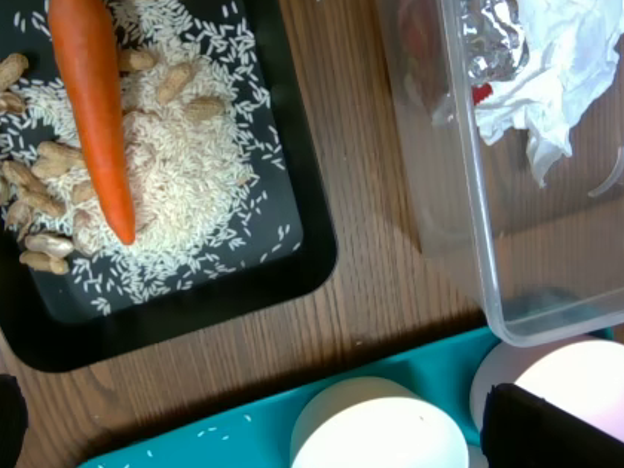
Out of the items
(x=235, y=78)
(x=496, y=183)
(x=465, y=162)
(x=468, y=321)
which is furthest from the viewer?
(x=468, y=321)

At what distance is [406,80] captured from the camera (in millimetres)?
277

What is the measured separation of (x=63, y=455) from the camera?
0.308 metres

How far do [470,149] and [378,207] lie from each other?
10.7cm

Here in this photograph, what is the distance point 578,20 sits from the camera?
0.895 feet

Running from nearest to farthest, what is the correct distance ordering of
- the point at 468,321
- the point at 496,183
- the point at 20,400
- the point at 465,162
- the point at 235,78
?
1. the point at 20,400
2. the point at 465,162
3. the point at 235,78
4. the point at 496,183
5. the point at 468,321

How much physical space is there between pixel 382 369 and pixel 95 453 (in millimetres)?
206

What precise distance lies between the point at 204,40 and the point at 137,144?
2.68 inches

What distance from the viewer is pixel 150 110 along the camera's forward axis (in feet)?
0.837

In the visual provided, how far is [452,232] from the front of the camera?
269mm

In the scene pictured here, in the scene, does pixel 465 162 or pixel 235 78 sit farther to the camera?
pixel 235 78

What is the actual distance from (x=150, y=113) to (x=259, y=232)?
0.312 ft

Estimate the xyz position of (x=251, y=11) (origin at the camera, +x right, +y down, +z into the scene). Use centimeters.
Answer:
(-3.3, -12.2, 26.0)

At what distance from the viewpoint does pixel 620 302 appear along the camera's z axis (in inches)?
10.31

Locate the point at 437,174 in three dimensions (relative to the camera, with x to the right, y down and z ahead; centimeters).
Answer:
(6.8, -3.3, 27.3)

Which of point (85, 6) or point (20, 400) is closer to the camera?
point (20, 400)

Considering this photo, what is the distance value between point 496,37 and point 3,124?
0.263 m

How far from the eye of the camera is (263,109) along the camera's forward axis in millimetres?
278

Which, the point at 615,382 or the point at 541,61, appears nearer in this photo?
the point at 541,61

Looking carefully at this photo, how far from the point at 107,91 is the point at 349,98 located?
139mm

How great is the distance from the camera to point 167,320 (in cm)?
28.2

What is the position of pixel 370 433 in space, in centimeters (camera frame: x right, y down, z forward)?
(4.0, 14.0, 34.7)

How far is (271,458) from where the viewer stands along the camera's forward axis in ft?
1.129
